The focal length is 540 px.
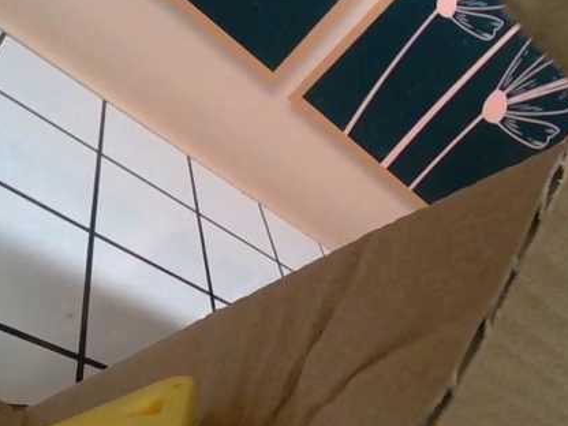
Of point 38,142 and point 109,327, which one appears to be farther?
point 38,142

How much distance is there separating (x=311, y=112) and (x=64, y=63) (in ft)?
0.850

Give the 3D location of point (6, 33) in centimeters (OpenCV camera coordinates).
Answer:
(-23.4, -15.2, 43.3)

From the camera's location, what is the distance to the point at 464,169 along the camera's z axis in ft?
2.274

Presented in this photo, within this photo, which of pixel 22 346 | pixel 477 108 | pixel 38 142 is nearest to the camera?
pixel 22 346

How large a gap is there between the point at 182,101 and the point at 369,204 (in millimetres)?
273

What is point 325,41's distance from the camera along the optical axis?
0.551 metres

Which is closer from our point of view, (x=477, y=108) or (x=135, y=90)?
(x=135, y=90)

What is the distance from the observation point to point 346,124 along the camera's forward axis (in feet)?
2.012

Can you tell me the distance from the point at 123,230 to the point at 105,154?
0.279ft

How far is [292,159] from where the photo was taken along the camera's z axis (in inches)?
24.42

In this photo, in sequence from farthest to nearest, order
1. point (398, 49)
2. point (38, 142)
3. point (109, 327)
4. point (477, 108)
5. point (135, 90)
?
point (477, 108) > point (398, 49) > point (135, 90) > point (38, 142) > point (109, 327)

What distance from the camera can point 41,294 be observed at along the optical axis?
0.262m

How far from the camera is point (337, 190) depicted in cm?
66.2

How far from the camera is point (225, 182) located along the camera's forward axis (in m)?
0.567

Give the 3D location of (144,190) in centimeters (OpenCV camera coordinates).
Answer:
(-11.1, -1.8, 42.0)

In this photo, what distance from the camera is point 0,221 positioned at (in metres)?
0.276

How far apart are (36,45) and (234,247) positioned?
0.251 m

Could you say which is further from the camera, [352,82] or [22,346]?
[352,82]

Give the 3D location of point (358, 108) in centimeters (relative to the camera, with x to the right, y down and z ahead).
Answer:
(8.1, -11.5, 60.4)

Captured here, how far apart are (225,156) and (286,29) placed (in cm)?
14.8

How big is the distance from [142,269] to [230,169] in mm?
268

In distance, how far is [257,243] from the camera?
51.1 cm
